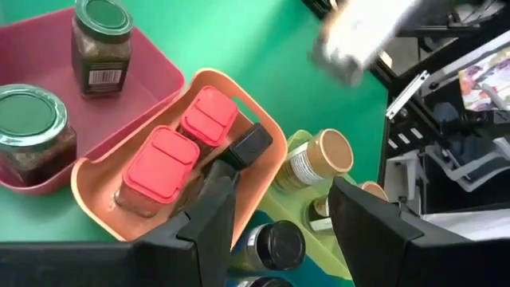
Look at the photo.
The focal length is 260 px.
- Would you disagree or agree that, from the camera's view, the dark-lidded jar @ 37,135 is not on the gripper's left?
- Disagree
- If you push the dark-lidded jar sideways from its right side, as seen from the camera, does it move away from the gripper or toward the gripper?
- Away from the gripper
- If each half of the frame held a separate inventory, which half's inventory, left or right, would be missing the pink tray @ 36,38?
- Right
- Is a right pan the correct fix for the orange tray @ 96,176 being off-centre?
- No
